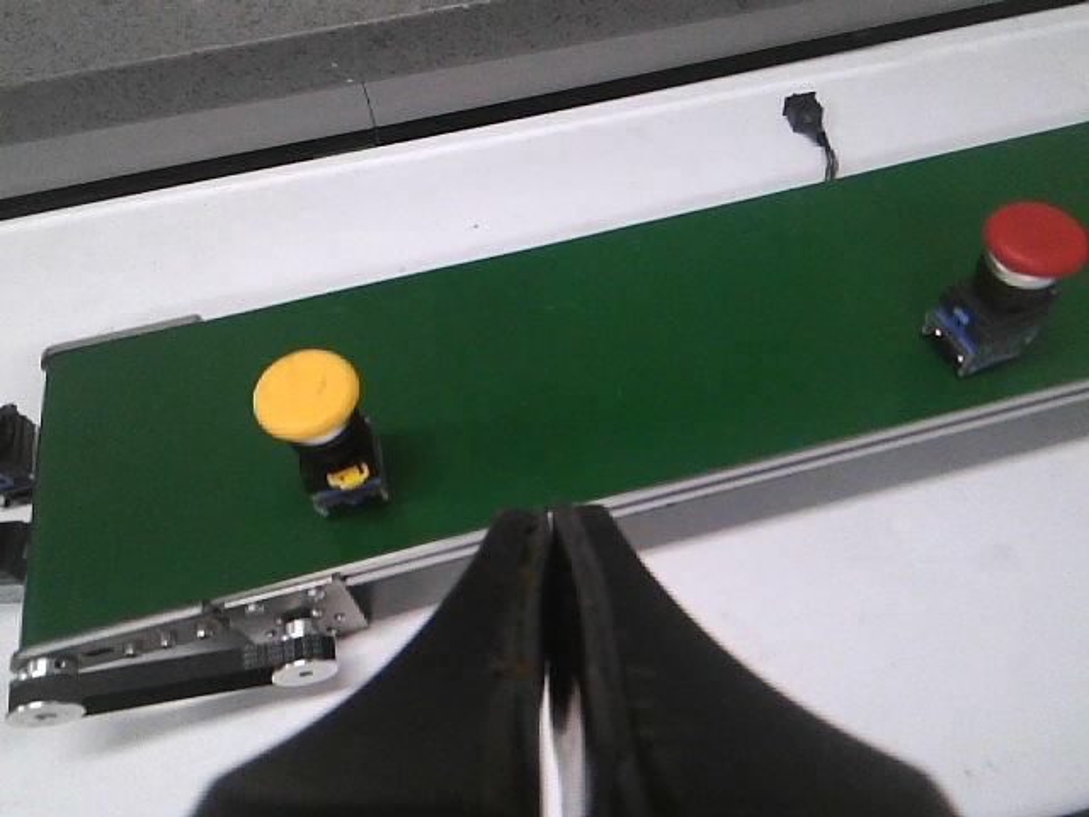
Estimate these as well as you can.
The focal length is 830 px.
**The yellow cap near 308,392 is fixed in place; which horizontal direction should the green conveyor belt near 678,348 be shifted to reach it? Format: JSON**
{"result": "left"}

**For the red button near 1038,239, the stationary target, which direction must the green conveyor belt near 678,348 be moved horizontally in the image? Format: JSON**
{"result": "right"}

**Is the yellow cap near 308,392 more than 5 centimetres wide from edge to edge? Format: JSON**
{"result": false}

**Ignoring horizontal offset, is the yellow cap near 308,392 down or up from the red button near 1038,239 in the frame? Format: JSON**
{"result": "down"}

